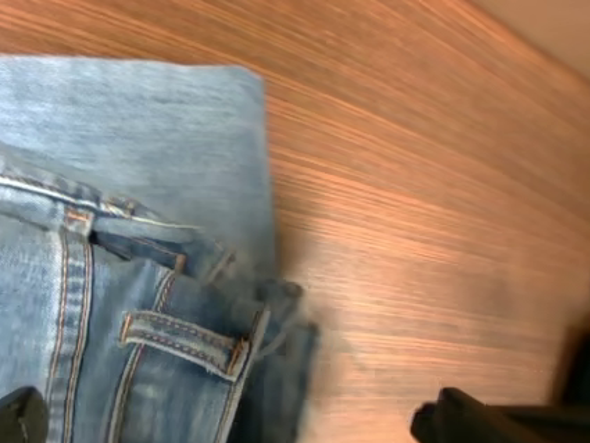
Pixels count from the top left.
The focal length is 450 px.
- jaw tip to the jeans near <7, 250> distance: 13.5 cm
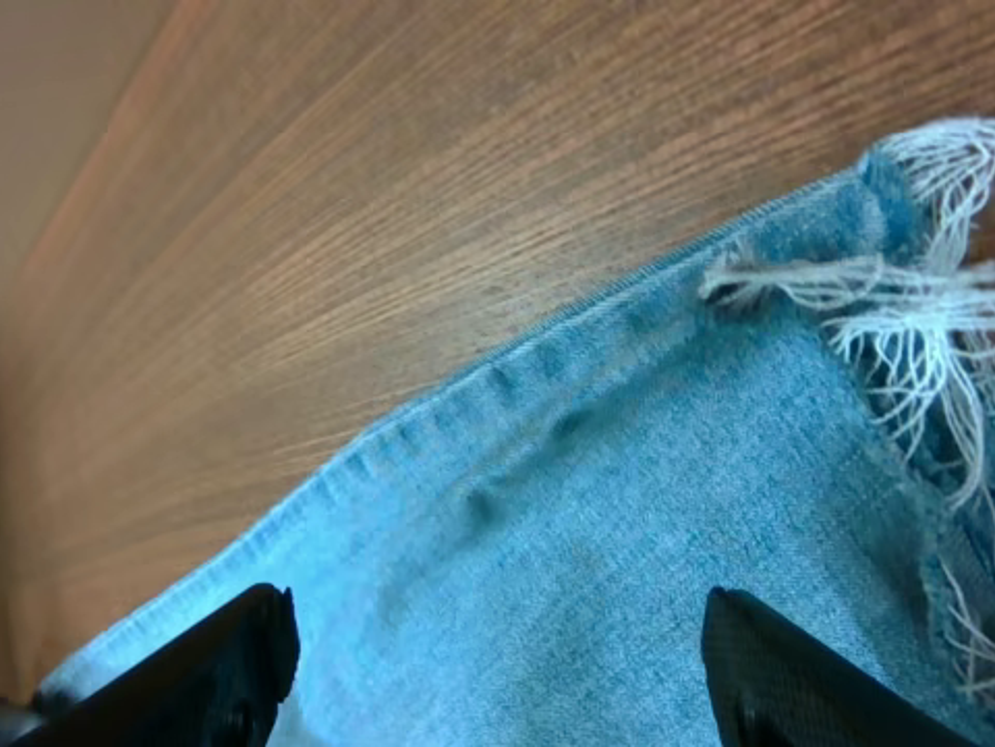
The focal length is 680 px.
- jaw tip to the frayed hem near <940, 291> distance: 8.4 cm
